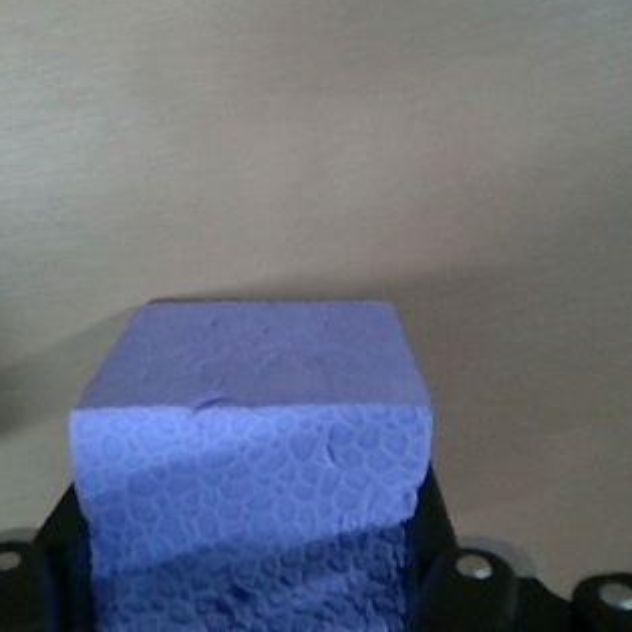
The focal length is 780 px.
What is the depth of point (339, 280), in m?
0.182
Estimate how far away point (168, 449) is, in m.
0.123
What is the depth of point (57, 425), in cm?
18.6
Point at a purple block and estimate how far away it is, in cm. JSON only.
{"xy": [250, 439], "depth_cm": 12.4}
